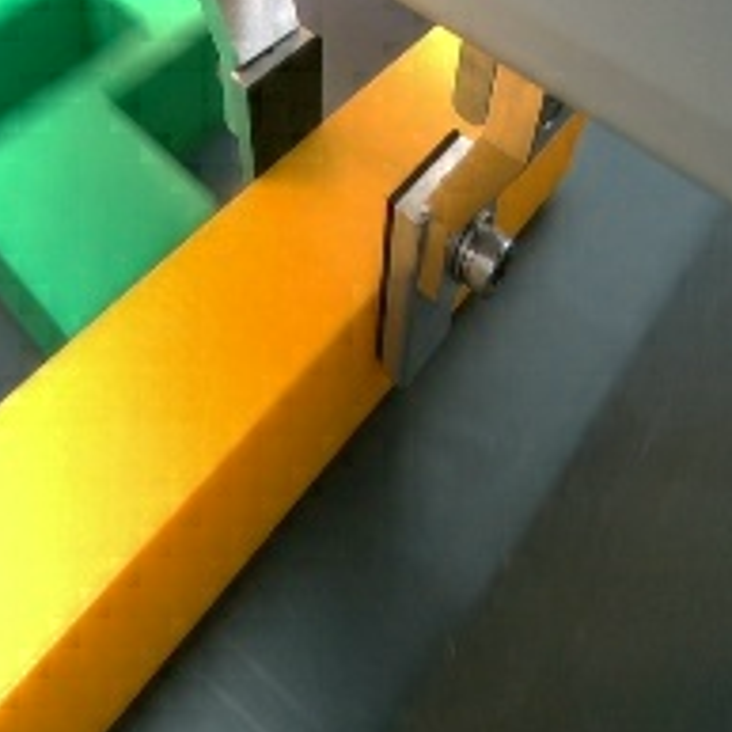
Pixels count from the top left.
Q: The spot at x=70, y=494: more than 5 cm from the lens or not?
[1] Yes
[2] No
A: 1
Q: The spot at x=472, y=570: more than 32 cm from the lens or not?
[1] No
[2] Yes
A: 1
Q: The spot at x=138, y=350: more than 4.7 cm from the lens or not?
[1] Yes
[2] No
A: 1
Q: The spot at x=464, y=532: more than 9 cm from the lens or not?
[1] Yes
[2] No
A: 1
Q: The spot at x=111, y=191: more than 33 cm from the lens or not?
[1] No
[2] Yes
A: 1
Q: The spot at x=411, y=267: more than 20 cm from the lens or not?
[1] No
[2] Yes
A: 1
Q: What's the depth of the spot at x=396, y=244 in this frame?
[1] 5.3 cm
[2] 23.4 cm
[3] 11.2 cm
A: 3
